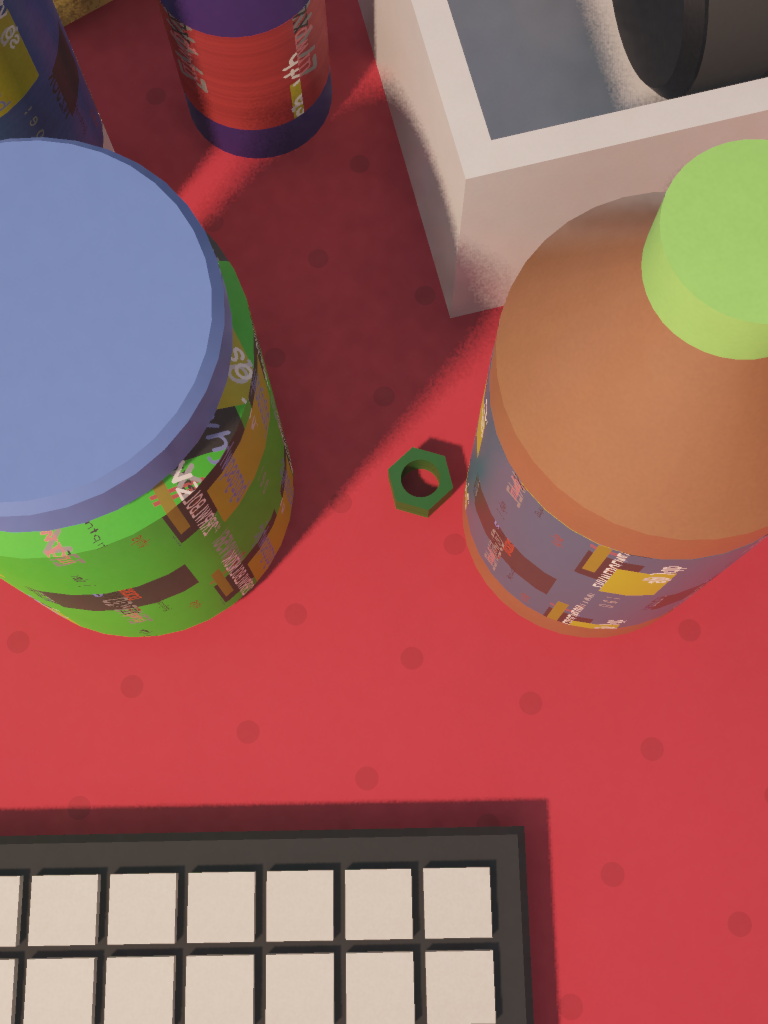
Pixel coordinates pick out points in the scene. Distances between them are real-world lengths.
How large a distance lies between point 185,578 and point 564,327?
0.109 meters

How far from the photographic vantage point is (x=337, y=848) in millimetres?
285

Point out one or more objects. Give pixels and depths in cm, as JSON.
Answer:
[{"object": "nut", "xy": [425, 463], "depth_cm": 32.0}]

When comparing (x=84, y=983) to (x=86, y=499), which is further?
(x=84, y=983)

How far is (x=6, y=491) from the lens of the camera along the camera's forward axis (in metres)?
0.200

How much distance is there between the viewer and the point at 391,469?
0.317 metres

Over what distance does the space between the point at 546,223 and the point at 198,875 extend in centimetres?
18.4

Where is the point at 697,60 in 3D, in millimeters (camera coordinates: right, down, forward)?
(84, -121, 311)

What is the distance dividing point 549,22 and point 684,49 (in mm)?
64

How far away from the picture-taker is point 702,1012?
0.945ft

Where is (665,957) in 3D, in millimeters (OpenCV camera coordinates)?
(71, 112, 291)

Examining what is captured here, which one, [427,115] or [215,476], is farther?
[427,115]

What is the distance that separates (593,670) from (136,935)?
0.134 metres

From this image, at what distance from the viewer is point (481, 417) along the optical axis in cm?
25.1

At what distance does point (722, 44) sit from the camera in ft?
1.011

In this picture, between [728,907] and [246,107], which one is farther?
[246,107]

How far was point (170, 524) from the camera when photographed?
0.226m

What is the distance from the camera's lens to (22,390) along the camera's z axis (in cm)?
20.5
